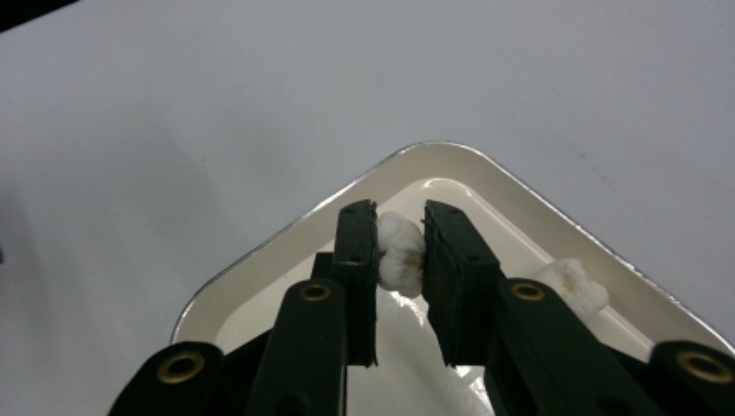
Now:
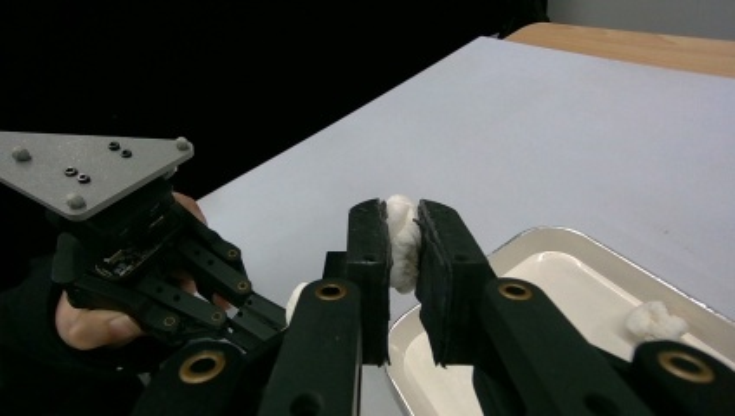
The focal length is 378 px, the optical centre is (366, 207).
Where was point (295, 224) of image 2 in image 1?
[76, 120]
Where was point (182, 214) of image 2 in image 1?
out of view
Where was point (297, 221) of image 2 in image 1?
[79, 114]
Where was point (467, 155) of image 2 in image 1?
[342, 30]
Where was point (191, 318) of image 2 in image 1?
out of view
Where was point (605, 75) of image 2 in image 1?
out of view
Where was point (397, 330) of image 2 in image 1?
[201, 302]
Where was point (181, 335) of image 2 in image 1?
out of view
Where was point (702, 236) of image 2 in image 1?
[624, 163]
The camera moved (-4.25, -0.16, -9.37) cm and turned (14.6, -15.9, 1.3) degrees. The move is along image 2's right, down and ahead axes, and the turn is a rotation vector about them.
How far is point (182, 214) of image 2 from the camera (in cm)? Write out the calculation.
In image 1: out of view, so can't triangulate
Estimated depth ≈ 21.9 cm
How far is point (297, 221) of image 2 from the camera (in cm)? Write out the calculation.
In image 1: (79, 114)
Lens distortion: small
Corrected for the turn = (79, 114) rotated by (-14.6, 15.9, -1.3) degrees = (223, 223)
Parallax in x = 223 - 297 = -74 px
Pixels from centre = 223 - 366 = -143 px
Depth = (focal length * move right - pixels from centre * move ahead) / parallax = (378 * (-4.25) - (-143) * (-9.37)) / (-74) = (-1606.5 - 1339.91) / (-74) = -2946.41 / (-74) = 39.8 cm
